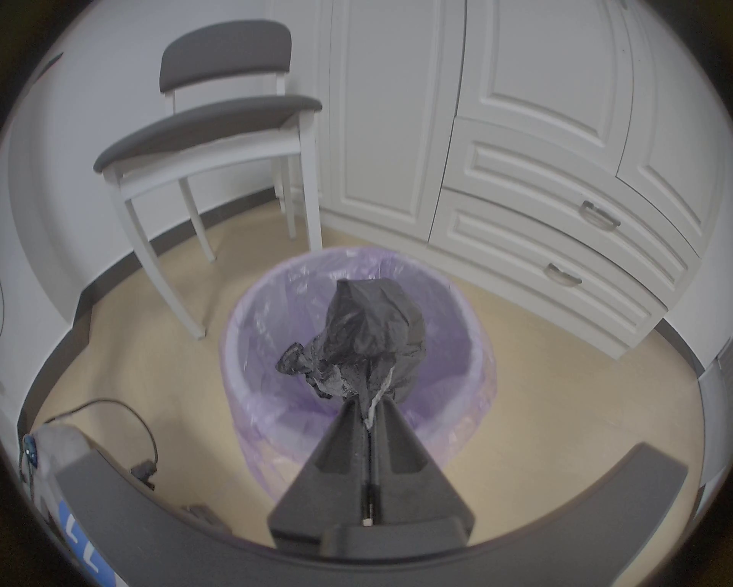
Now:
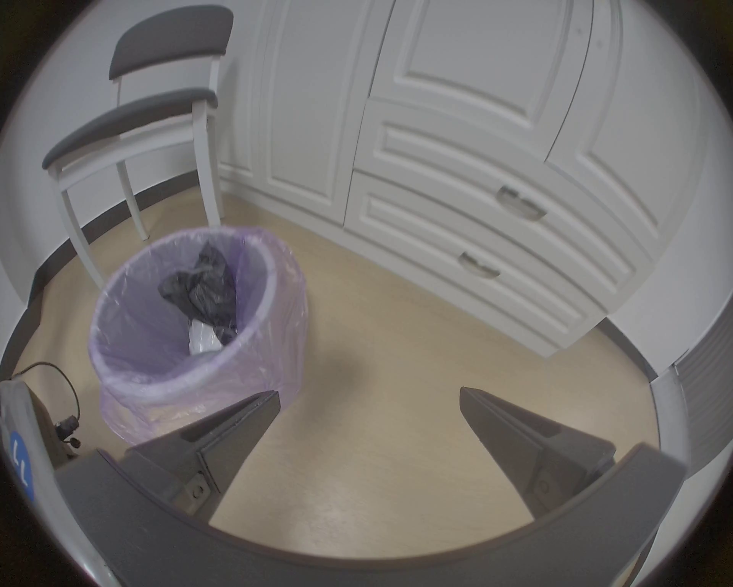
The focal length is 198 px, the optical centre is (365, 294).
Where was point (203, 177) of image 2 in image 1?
[310, 193]
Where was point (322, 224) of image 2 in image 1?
[403, 241]
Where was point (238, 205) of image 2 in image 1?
[306, 225]
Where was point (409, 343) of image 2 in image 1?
[510, 354]
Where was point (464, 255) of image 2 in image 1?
[550, 265]
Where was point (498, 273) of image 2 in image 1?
[580, 281]
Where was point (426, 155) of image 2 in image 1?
[515, 173]
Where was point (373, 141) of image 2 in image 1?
[462, 160]
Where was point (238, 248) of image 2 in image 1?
[394, 269]
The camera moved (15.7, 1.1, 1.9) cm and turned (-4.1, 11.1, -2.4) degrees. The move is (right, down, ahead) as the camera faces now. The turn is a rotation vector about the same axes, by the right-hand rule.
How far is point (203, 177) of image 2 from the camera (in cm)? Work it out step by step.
Match in image 1: (310, 193)
Lens distortion: too large to triangulate
Depth by eye ≈ 27.5 cm
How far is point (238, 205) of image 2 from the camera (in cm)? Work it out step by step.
Match in image 1: (306, 225)
Lens distortion: too large to triangulate
Depth by eye ≈ 73.3 cm
